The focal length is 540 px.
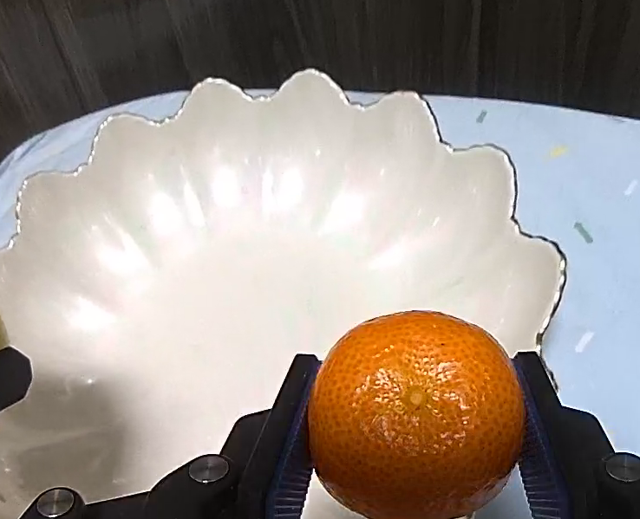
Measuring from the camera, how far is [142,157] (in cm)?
30.2

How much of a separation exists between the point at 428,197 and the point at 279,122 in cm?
9.9

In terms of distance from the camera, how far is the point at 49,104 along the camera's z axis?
18.06 inches

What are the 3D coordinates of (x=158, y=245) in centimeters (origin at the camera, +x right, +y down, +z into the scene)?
(-9.6, -0.7, 30.6)

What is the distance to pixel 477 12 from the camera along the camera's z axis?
0.551 metres

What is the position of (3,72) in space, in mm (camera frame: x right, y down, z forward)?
(-305, -164, 415)

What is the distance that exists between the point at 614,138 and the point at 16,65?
505 mm

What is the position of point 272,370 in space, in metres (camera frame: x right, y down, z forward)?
(-0.024, 0.053, 0.254)

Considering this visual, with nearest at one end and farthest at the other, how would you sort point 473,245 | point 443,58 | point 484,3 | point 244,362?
point 473,245, point 244,362, point 484,3, point 443,58

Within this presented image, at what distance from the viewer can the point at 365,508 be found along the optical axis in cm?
8.9

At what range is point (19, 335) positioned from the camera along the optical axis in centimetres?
24.9

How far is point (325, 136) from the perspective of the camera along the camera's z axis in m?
0.292

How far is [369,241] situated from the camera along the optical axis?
0.930 feet

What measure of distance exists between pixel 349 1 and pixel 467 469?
508 mm

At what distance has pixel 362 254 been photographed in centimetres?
28.3

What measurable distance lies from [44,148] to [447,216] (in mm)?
344

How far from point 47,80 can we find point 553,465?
0.514 metres

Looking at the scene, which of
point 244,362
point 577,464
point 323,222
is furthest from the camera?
point 323,222

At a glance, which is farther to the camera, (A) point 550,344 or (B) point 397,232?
(B) point 397,232

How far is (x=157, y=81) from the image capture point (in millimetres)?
488

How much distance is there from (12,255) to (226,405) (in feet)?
0.467

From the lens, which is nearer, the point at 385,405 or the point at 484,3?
the point at 385,405
